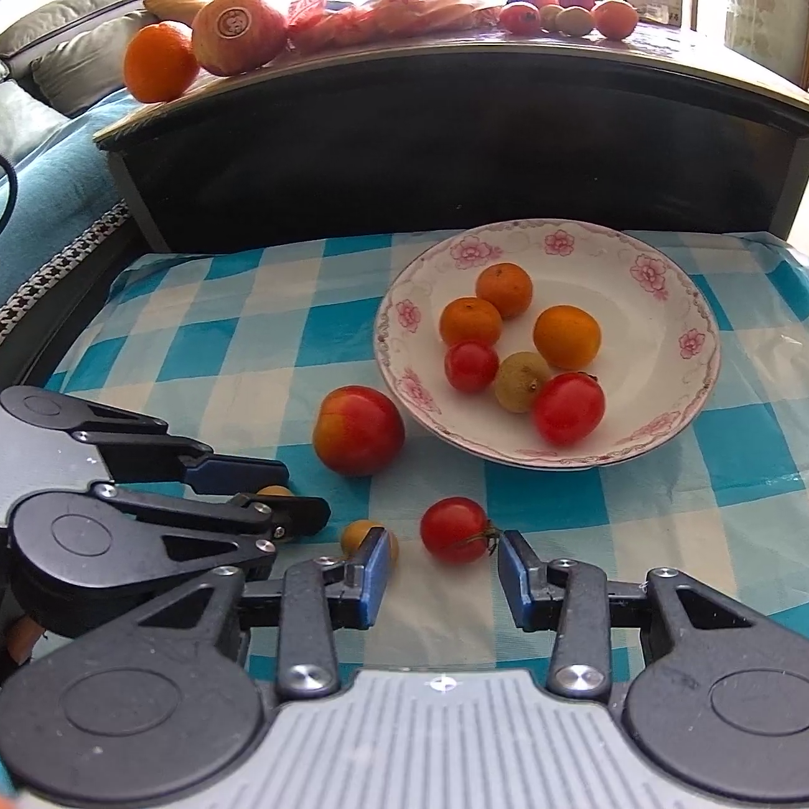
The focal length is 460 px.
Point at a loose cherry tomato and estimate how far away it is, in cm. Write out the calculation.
Pixel: (455, 529)
Opposite edges: (455, 496), (455, 565)
Apparent size = 565 - 496 = 69 px
True size ≈ 2.8 cm
Depth = focal length × true size / apparent size = 460 × 2.8 / 69 = 18.7 cm
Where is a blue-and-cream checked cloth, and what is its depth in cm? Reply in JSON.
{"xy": [748, 497], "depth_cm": 18.5}
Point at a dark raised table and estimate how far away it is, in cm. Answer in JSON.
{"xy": [438, 125], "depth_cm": 26.2}
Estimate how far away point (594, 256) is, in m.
0.262
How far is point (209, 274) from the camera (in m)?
0.339
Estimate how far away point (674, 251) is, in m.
0.282
